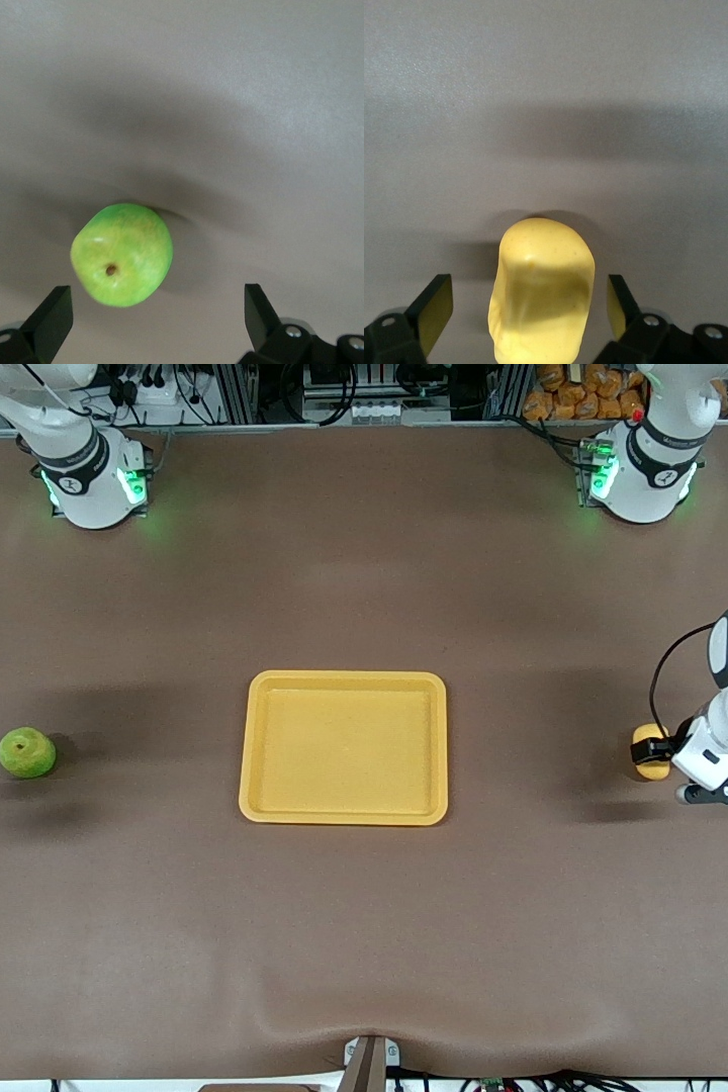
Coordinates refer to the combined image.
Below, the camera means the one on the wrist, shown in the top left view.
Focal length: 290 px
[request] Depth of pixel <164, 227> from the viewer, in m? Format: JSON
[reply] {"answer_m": 0.25}
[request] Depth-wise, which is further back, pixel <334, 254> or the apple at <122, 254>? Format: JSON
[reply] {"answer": "pixel <334, 254>"}
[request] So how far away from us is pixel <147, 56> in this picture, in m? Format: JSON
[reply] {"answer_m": 0.23}
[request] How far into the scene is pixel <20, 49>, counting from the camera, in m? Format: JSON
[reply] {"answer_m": 0.24}
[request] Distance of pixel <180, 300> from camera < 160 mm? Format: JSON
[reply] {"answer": false}
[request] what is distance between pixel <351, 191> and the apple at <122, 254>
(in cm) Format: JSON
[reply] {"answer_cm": 19}
